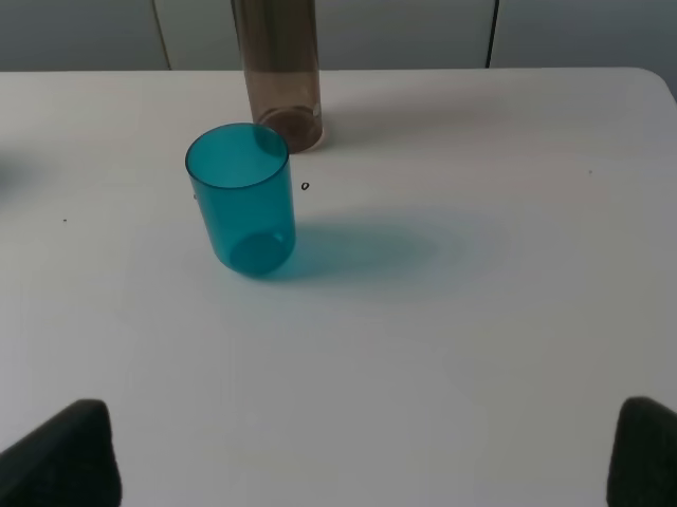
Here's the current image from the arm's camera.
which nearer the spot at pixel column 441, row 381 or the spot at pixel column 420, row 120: The spot at pixel column 441, row 381
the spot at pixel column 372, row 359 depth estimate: 17.1 inches
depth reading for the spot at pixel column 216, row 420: 15.9 inches
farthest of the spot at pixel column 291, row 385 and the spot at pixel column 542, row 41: The spot at pixel column 542, row 41
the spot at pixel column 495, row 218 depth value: 20.6 inches
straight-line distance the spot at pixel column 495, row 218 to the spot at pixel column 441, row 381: 6.4 inches
